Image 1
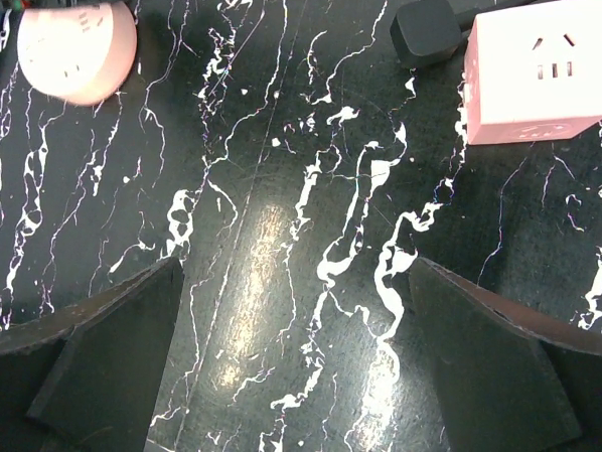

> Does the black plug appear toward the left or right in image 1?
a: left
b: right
b: right
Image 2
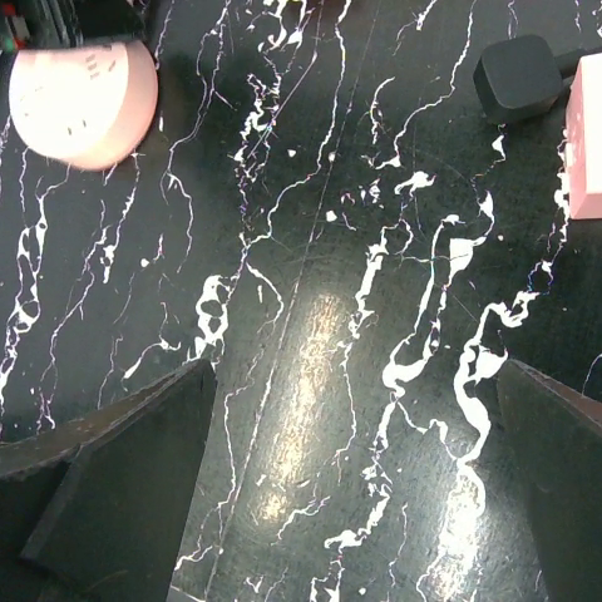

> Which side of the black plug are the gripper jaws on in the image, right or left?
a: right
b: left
b: left
